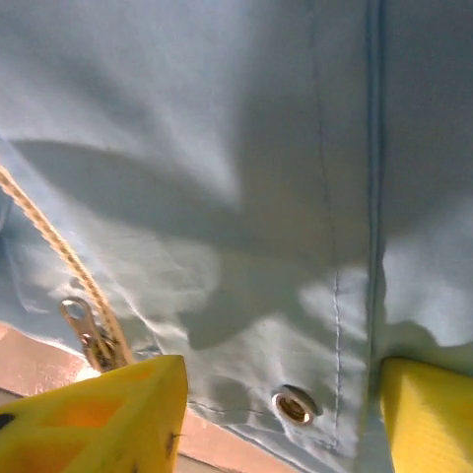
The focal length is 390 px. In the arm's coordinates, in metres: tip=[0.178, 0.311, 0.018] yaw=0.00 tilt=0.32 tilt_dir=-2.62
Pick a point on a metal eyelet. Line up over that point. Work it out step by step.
Metal eyelet: pixel (295, 403)
Spot straight below the gripper: (286, 371)
Offset right in the image ≈ 0.003 m
Offset up in the image ≈ -0.012 m
Image right, in the arm's axes = (cos(yaw), sin(yaw)) = (cos(0.00), sin(0.00)) = (1.000, 0.000)
Image up, in the arm's axes = (-sin(yaw), cos(yaw)) = (0.000, 1.000)
Move = offset right × image right + offset up × image up = 0.003 × (1.000, 0.000) + (-0.012) × (0.000, 1.000) = (0.003, -0.012) m
Target = tip + move = (0.178, 0.311) + (0.003, -0.012) = (0.181, 0.299) m
Distance to move = √(0.003² + (-0.012)²) = 0.012 m
Already lined up (within 0.02 m)? 0.012 < 0.02, so yes
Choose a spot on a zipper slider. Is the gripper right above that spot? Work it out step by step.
Zipper slider: pixel (87, 330)
Spot straight below the gripper: (286, 371)
Offset right in the image ≈ -0.061 m
Offset up in the image ≈ -0.007 m (measured in the arm's xy plane; from this camera angle, the point appears above the landing spot)
Image right, in the arm's axes = (cos(yaw), sin(yaw)) = (cos(0.00), sin(0.00)) = (1.000, 0.000)
Image up, in the arm's axes = (-sin(yaw), cos(yaw)) = (0.000, 1.000)
Move = offset right × image right + offset up × image up = -0.061 × (1.000, 0.000) + (-0.007) × (0.000, 1.000) = (-0.061, -0.007) m
Target = tip + move = (0.178, 0.311) + (-0.061, -0.007) = (0.117, 0.304) m
Distance to move = √((-0.061)² + (-0.007)²) = 0.061 m
Lined up (within 0.02 m)? 0.061 ≥ 0.02, so no
